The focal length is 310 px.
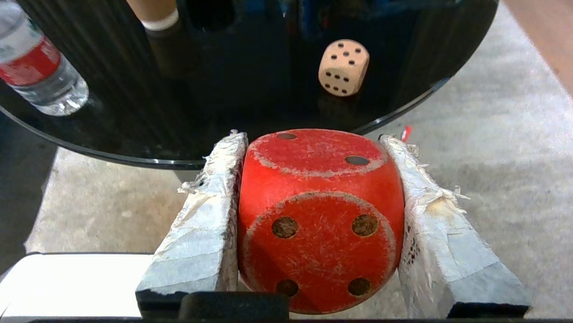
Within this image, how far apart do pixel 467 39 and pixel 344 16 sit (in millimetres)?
181

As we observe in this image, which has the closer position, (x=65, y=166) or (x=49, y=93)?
(x=49, y=93)

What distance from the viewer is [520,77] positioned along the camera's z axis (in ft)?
3.126

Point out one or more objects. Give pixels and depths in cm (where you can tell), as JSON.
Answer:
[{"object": "round black table", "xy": [246, 108], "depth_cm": 39.7}, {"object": "red die", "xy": [321, 239]}]

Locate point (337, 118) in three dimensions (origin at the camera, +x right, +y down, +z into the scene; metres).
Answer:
(0.063, -0.053, 0.384)

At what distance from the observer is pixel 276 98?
0.404 metres

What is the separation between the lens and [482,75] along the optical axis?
962 millimetres

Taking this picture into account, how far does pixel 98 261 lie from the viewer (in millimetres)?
500

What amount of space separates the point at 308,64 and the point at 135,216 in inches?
24.30

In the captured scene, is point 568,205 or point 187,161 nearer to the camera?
point 187,161

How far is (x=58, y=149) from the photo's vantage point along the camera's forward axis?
2.984 ft

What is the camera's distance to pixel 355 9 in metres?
0.483

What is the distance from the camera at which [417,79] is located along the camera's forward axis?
1.346ft

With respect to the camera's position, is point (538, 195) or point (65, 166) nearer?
point (538, 195)

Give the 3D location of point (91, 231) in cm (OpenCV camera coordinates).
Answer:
(-49.6, 17.6, 78.0)

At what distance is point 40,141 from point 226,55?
819 millimetres

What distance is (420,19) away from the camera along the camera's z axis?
467mm

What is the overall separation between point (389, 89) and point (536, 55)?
36.93 inches
